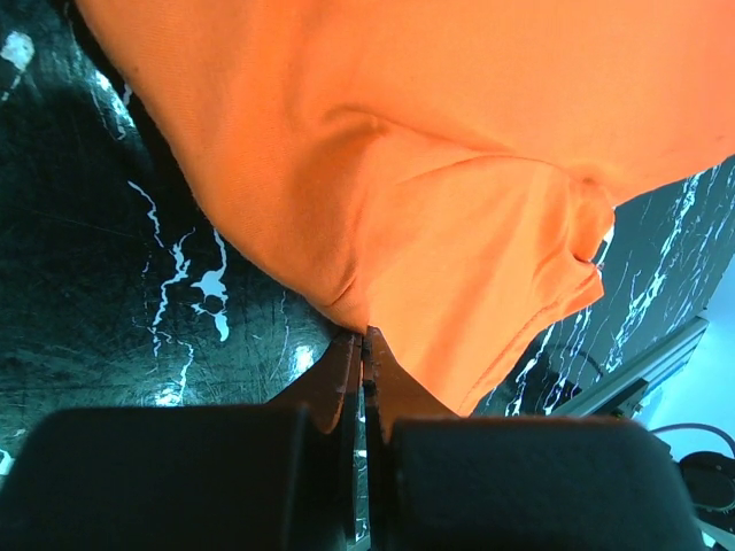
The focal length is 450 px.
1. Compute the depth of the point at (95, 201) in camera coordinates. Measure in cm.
10.8
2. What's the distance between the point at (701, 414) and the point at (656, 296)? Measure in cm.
40.7
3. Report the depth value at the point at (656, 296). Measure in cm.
43.4
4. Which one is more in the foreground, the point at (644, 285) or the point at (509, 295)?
point at (509, 295)
